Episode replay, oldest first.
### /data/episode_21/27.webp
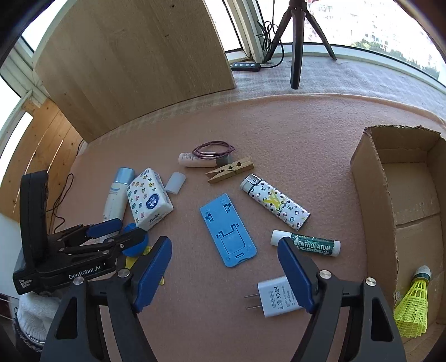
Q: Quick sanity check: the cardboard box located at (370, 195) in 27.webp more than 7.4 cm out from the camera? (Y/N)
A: Y
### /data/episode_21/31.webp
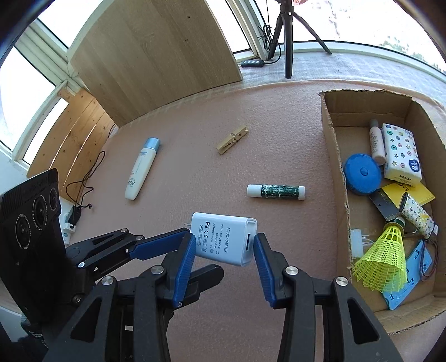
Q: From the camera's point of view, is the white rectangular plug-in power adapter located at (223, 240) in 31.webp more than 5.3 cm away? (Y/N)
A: Y
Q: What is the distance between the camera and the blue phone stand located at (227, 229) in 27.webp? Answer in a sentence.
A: The z-distance from the camera to the blue phone stand located at (227, 229) in 27.webp is 18.2 cm.
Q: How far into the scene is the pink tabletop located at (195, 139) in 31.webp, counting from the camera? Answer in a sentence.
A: The depth of the pink tabletop located at (195, 139) in 31.webp is 31.6 cm.
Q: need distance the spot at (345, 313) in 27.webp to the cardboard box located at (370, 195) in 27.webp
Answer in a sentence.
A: The direct distance between the spot at (345, 313) in 27.webp and the cardboard box located at (370, 195) in 27.webp works out to 12.1 cm.
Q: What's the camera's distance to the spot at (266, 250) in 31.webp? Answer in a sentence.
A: Looking through the camera, the spot at (266, 250) in 31.webp is about 9.4 cm away.
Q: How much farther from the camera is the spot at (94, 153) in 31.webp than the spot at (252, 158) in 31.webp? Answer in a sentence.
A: The additional distance from the camera to the spot at (94, 153) in 31.webp, beyond the spot at (252, 158) in 31.webp, is 33.2 cm.
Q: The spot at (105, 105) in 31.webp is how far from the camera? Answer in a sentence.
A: Measured from the camera, the spot at (105, 105) in 31.webp is 49.9 cm away.
